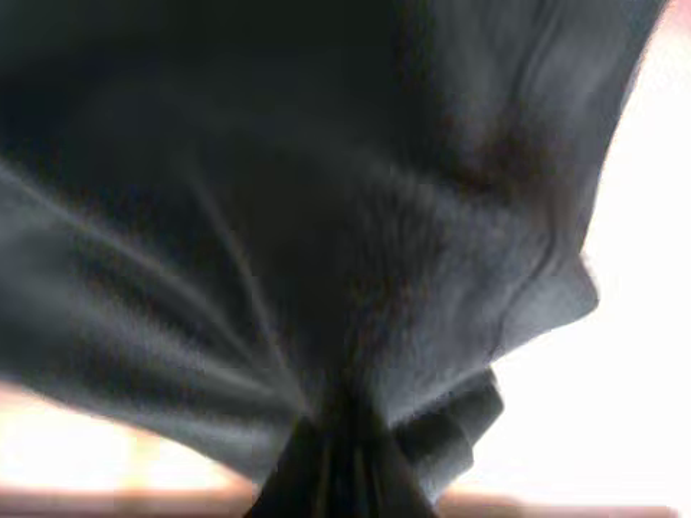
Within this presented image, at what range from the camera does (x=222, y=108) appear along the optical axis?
0.557ft

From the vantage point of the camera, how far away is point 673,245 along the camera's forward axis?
202 millimetres

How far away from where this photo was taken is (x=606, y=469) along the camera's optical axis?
0.30 m

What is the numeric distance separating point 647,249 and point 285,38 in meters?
0.17

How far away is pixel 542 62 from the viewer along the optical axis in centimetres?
15.9

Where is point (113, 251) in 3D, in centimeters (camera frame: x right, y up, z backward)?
(-10.5, 0.4, -20.9)

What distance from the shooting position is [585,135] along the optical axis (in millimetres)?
176

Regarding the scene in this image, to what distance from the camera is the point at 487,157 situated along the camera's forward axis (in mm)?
177

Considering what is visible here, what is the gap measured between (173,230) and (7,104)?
0.08 m

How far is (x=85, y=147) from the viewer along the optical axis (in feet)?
0.60

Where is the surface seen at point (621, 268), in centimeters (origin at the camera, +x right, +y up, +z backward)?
(12.4, -0.4, -21.0)

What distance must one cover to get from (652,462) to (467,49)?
0.929ft

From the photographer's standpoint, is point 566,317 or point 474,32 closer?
point 474,32

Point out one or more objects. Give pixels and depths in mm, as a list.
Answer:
- pulled cloth (272, 216): 189 mm

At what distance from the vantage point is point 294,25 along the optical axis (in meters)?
0.15

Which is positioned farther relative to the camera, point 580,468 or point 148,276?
point 580,468

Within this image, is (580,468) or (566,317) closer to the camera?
(566,317)

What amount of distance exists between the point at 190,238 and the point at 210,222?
1.3cm
